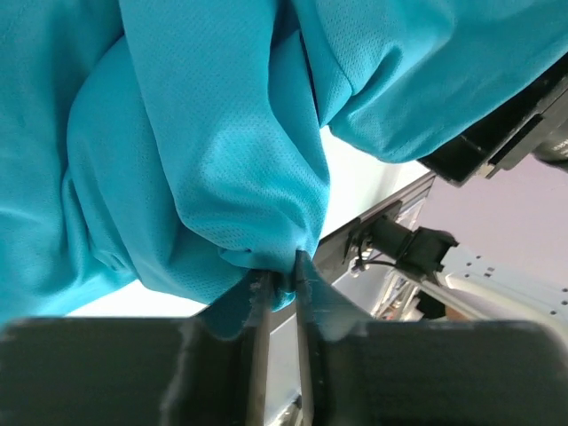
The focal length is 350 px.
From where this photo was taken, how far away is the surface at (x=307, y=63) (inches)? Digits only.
5.5
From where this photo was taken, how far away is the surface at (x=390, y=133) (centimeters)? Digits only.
18.0
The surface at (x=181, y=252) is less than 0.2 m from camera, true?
Yep.
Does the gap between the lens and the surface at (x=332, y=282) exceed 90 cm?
Nope.
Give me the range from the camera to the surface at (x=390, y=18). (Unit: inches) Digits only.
5.0
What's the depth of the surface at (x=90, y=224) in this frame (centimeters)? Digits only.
17.2
